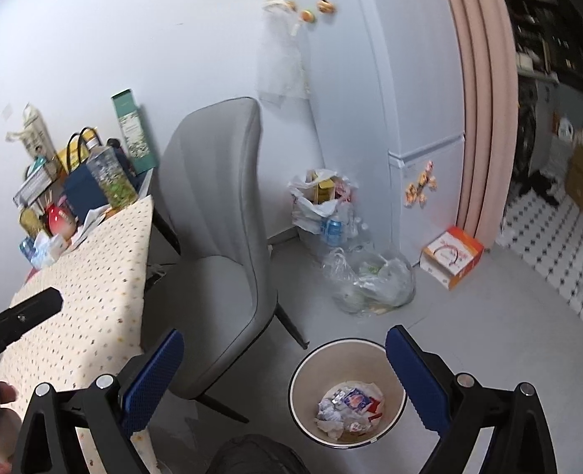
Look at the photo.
| more distant of pixel (209,247) / the fridge at (408,94) | pixel (209,247) |
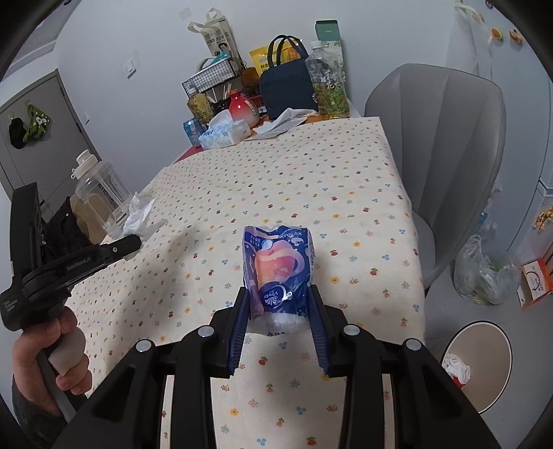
| more distant of the blue snack packet at (276,266) / pixel (401,163) | pixel (401,163) |
